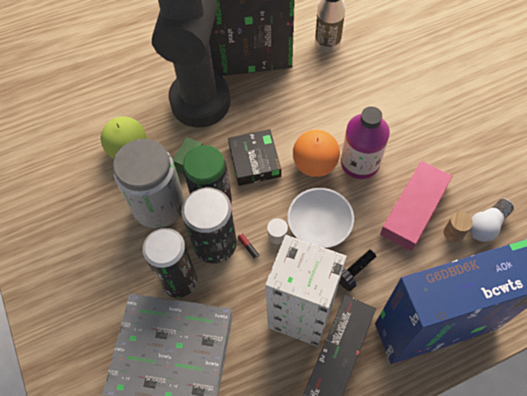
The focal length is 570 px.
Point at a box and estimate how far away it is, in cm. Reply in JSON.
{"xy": [454, 302], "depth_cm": 61.0}
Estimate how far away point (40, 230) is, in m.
0.875
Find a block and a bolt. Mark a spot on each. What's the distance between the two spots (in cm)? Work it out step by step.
Block: at (416, 205), depth ≈ 84.7 cm
Bolt: at (355, 270), depth ≈ 80.8 cm
Offset in the image plane ≈ 13.3 cm
Depth offset = 84.7 - 80.8 = 3.9 cm
Straight-line distance = sqrt(offset in the image plane^2 + depth offset^2) = sqrt(13.3^2 + 3.9^2) = 13.9 cm
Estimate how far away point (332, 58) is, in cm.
101.8
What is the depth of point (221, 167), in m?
0.777
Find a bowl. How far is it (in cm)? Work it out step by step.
Pixel: (320, 217)
Opposite edges: (289, 206), (352, 227)
Size in pixels = sqrt((352 - 289)^2 + (227 - 206)^2) = 66 px
Physical size ≈ 9.8 cm
Depth = focal length * physical size / size in pixels = 570 * 9.8 / 66 = 84.6 cm
